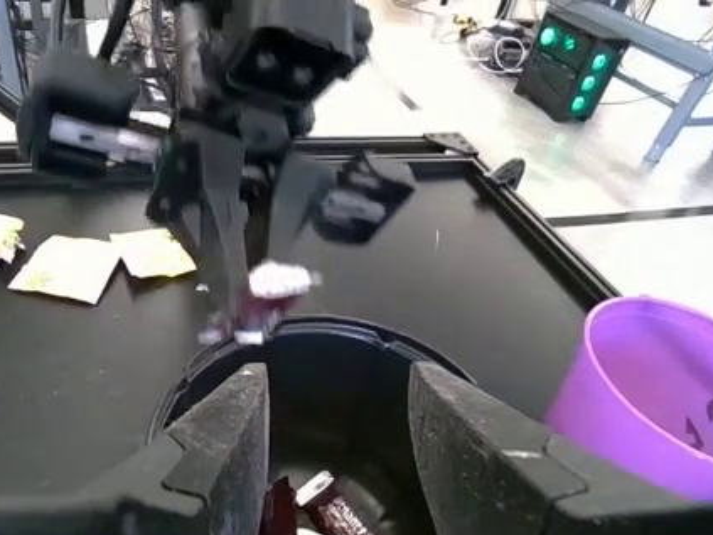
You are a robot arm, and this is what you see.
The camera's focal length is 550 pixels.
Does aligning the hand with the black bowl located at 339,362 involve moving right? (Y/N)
Y
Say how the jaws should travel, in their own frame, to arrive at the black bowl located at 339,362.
2.2 centimetres to the right, 9.9 centimetres down and 20.8 centimetres forward
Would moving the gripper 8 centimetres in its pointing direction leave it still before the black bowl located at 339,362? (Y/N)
Y
